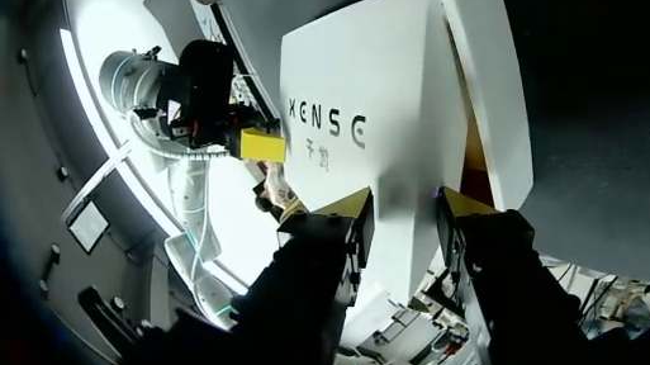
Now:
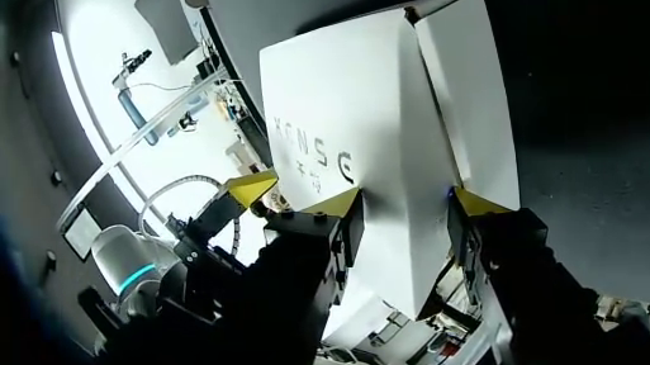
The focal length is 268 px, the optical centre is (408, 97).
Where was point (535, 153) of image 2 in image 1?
[546, 127]
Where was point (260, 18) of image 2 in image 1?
[274, 9]
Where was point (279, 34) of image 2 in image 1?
[297, 22]
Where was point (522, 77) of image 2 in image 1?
[529, 52]
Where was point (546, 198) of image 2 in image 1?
[555, 176]
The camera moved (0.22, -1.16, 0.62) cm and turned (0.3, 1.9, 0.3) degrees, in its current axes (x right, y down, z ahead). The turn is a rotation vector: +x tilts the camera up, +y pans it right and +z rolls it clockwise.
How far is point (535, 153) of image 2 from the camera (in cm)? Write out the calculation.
Match in image 1: (546, 127)
Lens distortion: too large to triangulate
Estimated depth ≈ 12.2 cm
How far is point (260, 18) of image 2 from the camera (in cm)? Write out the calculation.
Match in image 1: (274, 9)
Lens distortion: too large to triangulate
Estimated depth ≈ 28.7 cm
